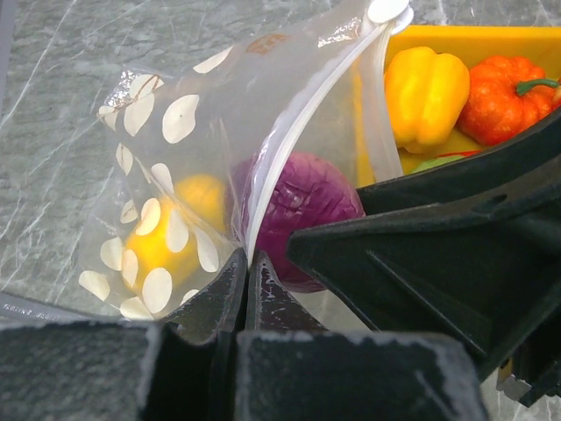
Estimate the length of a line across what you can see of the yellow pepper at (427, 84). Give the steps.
Physical size ~ 8.6 cm
Edge pixels: (427, 47), (427, 150)
Apparent size = 150 - 47 = 103 px
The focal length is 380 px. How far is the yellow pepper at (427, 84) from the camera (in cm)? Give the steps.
Distance from the camera = focal length * physical size / apparent size = 380 * 8.6 / 103 = 31.7 cm
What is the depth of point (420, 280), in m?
0.127
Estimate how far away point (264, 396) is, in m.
0.031
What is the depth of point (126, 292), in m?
0.333
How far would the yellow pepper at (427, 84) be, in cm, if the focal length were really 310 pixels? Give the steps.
Distance from the camera = focal length * physical size / apparent size = 310 * 8.6 / 103 = 25.9 cm
